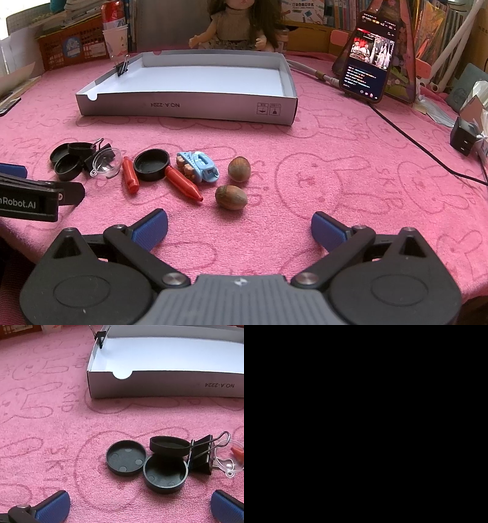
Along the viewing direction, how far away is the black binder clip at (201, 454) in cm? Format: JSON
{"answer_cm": 16.5}
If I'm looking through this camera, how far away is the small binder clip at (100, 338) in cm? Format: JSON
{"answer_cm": 32.8}
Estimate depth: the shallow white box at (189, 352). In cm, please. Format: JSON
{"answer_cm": 34.5}
